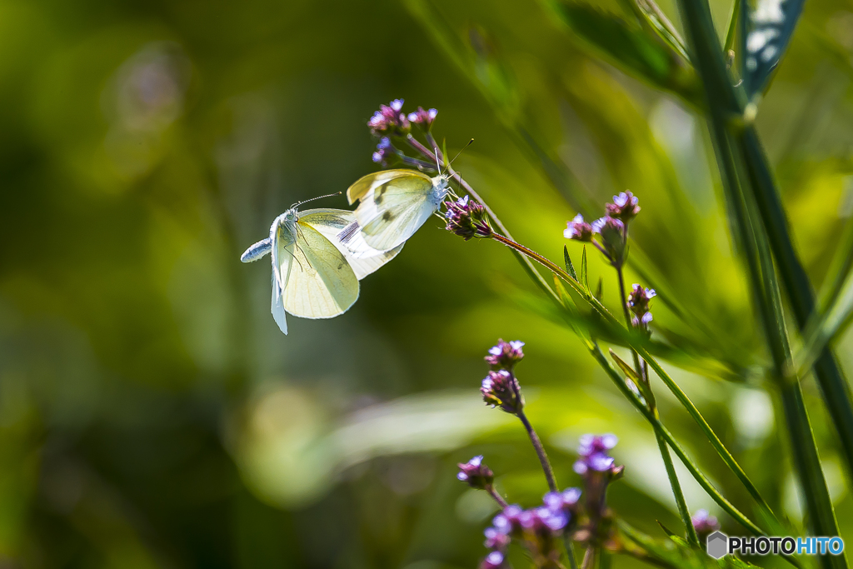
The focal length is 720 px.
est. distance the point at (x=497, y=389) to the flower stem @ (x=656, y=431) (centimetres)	4.4
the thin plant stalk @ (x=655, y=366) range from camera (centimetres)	17.4
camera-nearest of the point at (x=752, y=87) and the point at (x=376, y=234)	point at (x=752, y=87)
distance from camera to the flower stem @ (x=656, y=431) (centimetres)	17.5
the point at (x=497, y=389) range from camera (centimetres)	19.9
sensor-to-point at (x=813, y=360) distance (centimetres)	17.0
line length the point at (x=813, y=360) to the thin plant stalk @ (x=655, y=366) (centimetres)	3.6
